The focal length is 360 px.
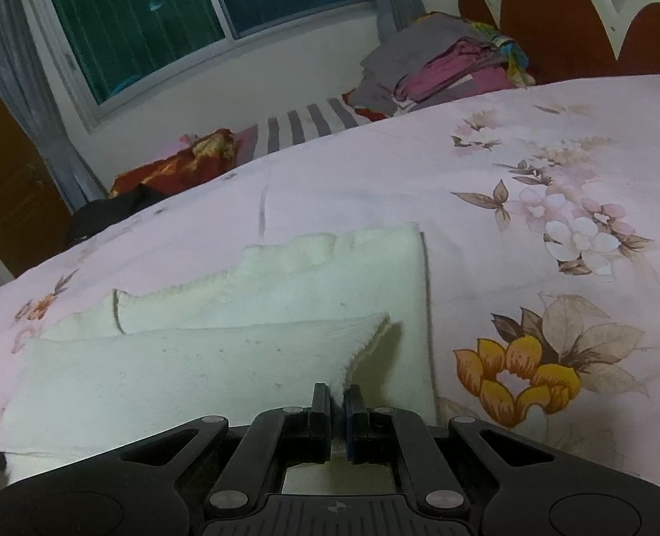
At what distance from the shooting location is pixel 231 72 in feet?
5.237

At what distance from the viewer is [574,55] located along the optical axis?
0.850m

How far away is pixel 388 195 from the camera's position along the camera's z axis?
31.4 cm

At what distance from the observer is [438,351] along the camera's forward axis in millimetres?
185

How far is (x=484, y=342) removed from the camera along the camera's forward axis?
0.182m

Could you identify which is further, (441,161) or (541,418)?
(441,161)

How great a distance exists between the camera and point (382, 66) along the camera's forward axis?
52.57 inches

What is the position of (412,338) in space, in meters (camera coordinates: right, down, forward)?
(0.045, 0.038, 0.190)

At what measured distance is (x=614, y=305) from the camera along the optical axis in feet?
0.543

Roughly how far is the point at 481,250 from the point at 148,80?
193.2cm

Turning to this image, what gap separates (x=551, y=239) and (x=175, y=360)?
259 mm

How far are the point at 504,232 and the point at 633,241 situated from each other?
101 millimetres

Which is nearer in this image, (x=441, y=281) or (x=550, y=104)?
(x=441, y=281)

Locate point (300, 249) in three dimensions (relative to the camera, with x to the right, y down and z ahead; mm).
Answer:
(-23, -14, 283)

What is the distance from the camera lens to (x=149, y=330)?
0.266 metres

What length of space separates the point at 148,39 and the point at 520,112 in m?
1.846

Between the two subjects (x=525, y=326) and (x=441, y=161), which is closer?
(x=525, y=326)
